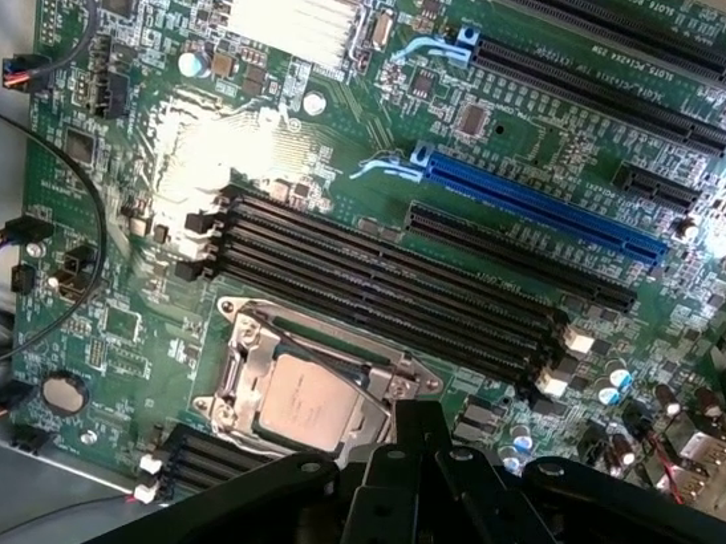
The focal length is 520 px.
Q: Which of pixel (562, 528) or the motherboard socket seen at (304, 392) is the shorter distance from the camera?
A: Pixel (562, 528)
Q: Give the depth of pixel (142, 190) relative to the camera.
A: Approx. 0.214 m
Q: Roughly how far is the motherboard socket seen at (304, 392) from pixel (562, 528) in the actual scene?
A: Approx. 0.145 m
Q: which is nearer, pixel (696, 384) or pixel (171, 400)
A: Pixel (696, 384)
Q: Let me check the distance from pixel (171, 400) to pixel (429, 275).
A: Approx. 0.141 m
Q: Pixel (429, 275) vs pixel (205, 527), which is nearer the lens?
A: Pixel (205, 527)
